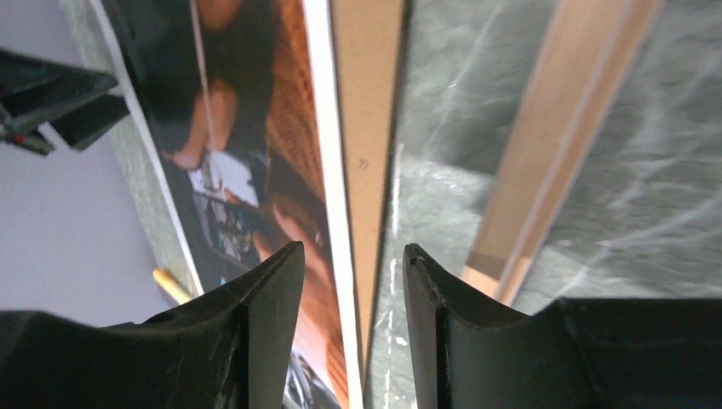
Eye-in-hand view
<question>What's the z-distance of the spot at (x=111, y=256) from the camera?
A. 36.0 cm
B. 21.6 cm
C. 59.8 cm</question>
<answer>C</answer>
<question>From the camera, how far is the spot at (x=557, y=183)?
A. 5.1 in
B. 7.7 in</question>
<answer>A</answer>
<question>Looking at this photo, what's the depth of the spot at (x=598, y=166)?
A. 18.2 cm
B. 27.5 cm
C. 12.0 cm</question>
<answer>C</answer>
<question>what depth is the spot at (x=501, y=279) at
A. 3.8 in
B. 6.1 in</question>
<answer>B</answer>
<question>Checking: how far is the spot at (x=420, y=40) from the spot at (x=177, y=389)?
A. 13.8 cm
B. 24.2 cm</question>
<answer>A</answer>
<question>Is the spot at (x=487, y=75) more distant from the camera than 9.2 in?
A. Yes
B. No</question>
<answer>B</answer>
